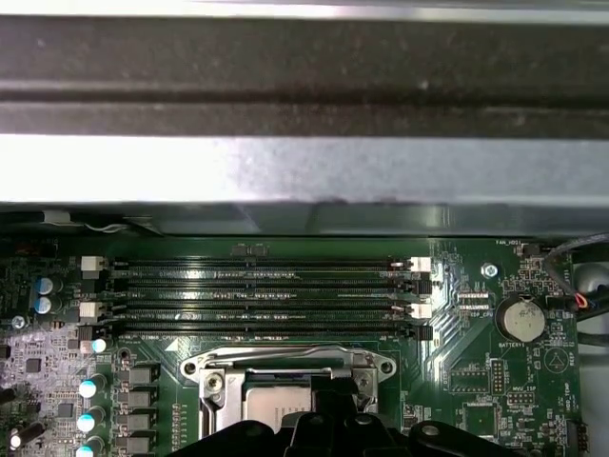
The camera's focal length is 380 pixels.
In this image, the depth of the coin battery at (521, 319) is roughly 7.0 in.
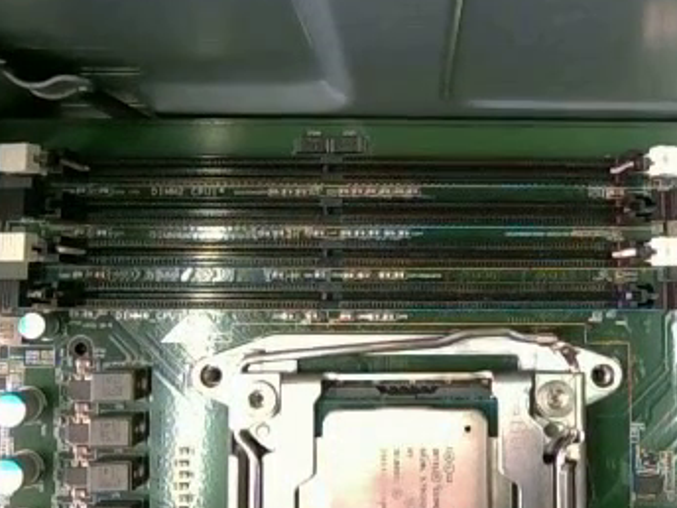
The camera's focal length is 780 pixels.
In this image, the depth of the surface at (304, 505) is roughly 7.2 in.
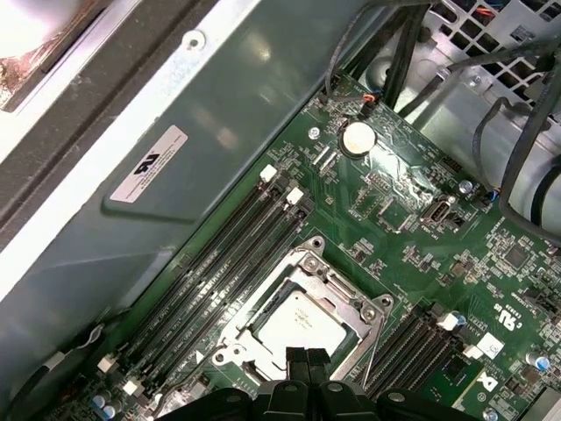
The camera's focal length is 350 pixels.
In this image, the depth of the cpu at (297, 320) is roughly 8.2 in.
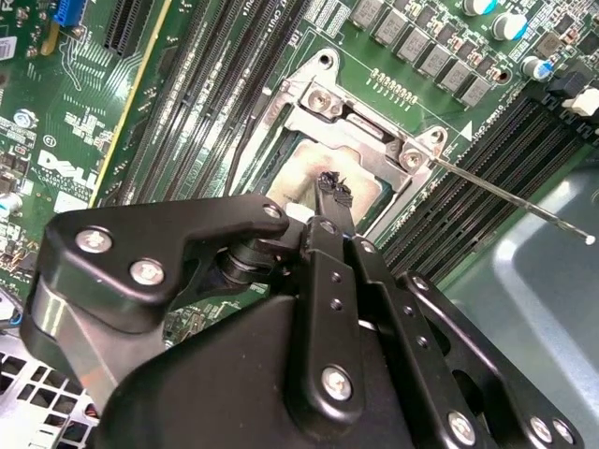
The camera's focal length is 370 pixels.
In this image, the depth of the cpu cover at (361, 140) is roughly 5.9 in.
